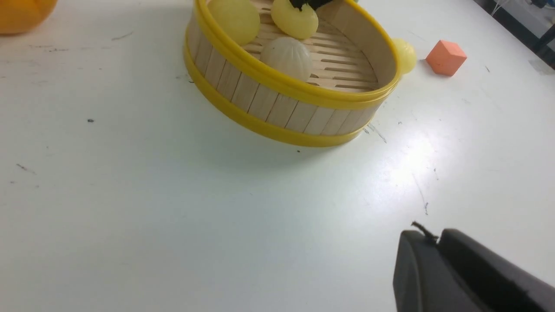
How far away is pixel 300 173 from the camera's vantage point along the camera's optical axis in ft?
1.17

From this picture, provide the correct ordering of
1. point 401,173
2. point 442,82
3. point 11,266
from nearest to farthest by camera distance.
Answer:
point 11,266, point 401,173, point 442,82

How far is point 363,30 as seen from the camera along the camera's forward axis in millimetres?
474

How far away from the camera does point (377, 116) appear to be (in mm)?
466

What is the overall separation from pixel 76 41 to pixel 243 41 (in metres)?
0.15

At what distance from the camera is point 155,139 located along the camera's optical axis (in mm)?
320

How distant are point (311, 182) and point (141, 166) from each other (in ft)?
0.48

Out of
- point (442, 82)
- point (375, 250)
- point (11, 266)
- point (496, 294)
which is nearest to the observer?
point (496, 294)

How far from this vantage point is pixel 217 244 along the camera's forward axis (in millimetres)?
281

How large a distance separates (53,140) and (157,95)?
9.6 cm

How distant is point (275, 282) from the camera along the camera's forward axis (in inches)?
10.95

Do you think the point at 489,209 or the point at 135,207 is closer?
the point at 135,207

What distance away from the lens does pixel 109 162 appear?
0.29 metres

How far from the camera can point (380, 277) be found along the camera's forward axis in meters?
0.32

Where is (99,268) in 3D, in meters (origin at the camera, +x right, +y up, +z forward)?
(-0.111, -0.066, 0.242)

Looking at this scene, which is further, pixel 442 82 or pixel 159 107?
pixel 442 82

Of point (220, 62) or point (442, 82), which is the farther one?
point (442, 82)

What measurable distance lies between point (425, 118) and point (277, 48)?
0.774ft

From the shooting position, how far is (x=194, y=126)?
345 mm

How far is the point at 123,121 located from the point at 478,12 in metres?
0.84

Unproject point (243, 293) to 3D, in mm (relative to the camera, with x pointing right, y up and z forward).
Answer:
(-25, -89, 265)

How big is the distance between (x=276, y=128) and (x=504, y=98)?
0.45 metres

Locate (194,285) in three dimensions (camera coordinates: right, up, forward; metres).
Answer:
(-0.056, -0.082, 0.256)
